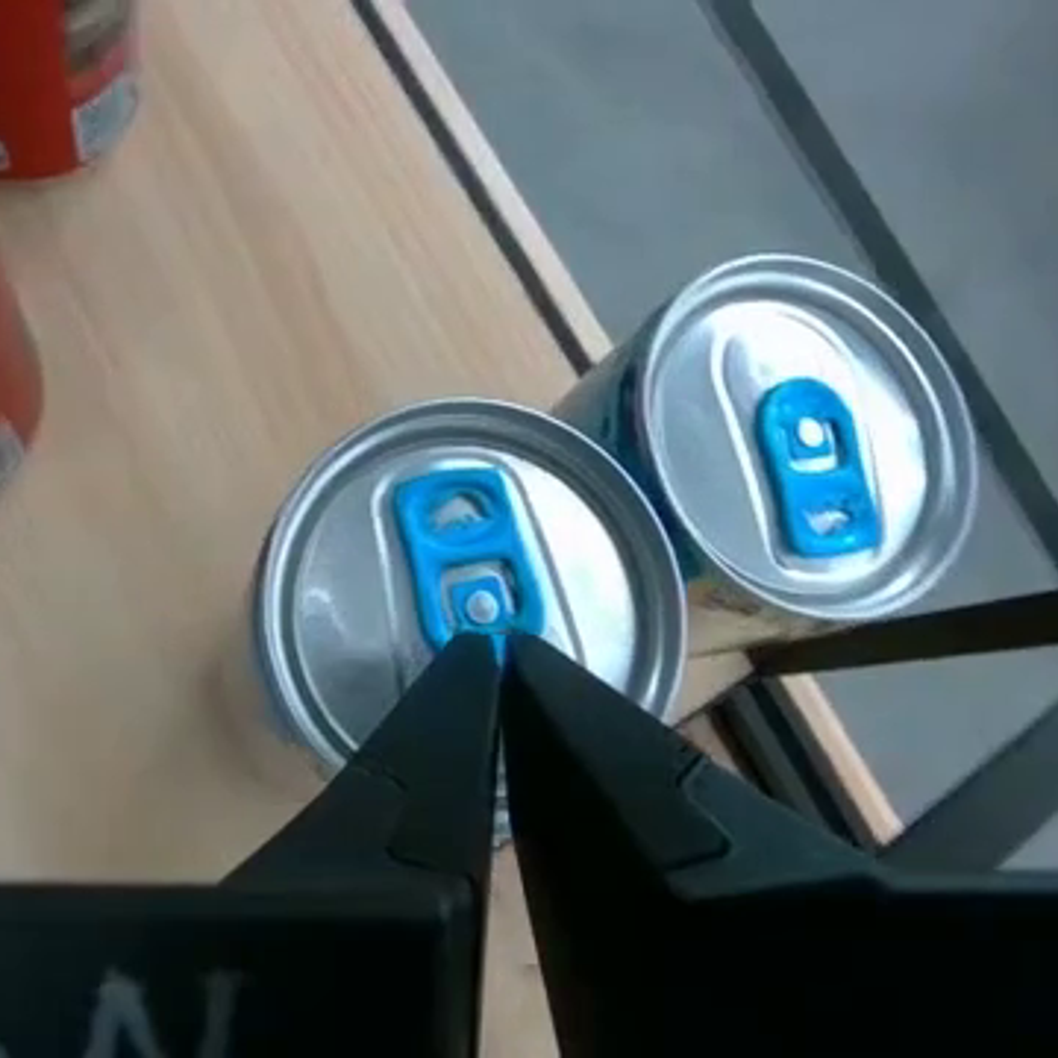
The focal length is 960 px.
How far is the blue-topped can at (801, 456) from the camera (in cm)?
12.8
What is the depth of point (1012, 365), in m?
1.473
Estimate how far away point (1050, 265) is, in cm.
154.4
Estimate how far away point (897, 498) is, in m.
0.130
